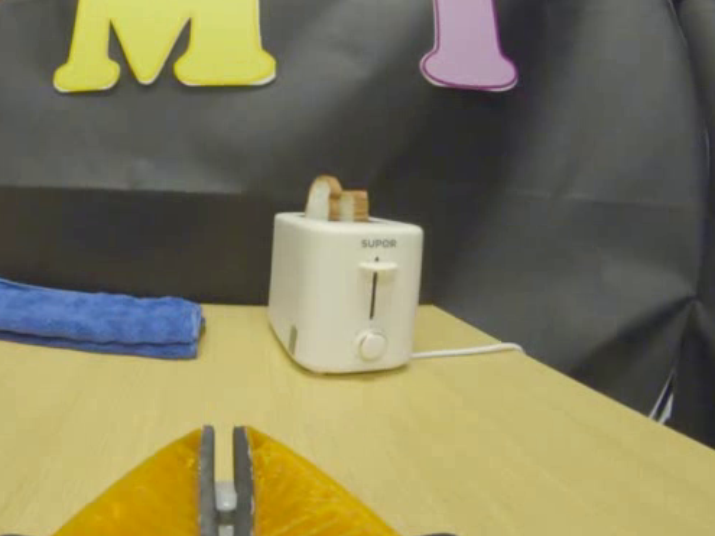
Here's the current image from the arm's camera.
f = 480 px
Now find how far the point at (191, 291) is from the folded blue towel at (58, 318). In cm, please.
As the crow flies, the folded blue towel at (58, 318) to the point at (191, 291) is 26.6 cm.
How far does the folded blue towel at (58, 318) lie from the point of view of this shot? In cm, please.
The distance from the camera to the folded blue towel at (58, 318) is 44.4 cm.
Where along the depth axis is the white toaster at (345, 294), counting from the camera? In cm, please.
From the look of it, the white toaster at (345, 294) is 45.2 cm from the camera.
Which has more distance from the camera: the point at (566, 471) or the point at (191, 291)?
Ranking the point at (191, 291) and the point at (566, 471) by depth, the farther comes out as the point at (191, 291).
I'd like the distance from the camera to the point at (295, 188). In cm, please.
From where the picture was taken, the point at (295, 188) is about 67.5 cm away.
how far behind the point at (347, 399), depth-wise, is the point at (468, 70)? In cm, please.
Measured from the camera, the point at (468, 70) sits behind the point at (347, 399) by 24.3 cm.
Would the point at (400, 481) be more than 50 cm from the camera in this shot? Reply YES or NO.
NO
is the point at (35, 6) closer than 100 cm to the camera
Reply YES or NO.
YES
